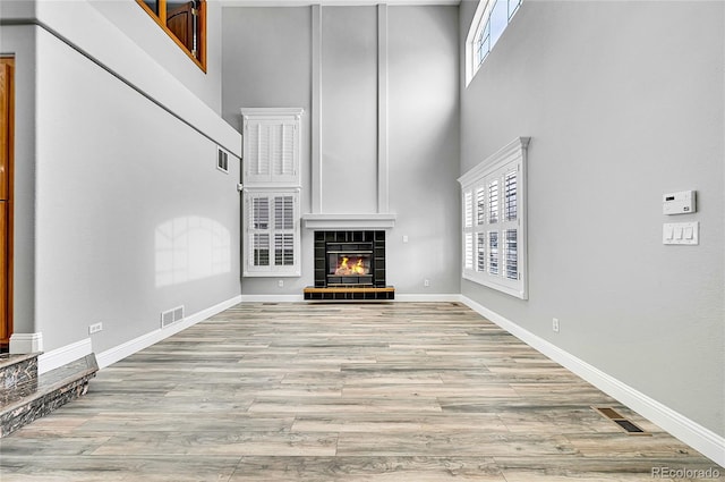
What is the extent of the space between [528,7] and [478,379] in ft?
12.4

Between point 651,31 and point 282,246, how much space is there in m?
5.81

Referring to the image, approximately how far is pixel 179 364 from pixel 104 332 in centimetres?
71

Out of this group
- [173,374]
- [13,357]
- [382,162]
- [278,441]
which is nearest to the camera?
[278,441]

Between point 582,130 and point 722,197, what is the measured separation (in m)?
1.37

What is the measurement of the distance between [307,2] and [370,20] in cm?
120

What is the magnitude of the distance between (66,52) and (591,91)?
13.3 feet

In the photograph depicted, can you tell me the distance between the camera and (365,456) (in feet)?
6.23

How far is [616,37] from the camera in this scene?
257cm

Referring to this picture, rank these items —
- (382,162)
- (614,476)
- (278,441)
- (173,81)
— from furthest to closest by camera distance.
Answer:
(382,162) → (173,81) → (278,441) → (614,476)

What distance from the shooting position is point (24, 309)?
8.66 ft

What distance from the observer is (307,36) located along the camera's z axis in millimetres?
6988

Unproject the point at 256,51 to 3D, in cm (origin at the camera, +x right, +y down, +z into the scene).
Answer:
(-196, -350, 698)

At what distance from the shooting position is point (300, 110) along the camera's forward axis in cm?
691

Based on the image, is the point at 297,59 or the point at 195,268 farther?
the point at 297,59

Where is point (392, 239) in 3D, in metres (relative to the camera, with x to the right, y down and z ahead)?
(0.56, -0.02, 7.00)

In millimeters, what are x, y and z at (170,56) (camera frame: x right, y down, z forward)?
(-2534, -2437, 4980)

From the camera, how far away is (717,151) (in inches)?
71.1

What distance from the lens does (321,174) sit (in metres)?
6.98

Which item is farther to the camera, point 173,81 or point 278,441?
point 173,81

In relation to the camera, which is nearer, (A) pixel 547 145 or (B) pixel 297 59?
(A) pixel 547 145

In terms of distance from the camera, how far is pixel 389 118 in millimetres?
6992

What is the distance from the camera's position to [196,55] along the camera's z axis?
598 centimetres
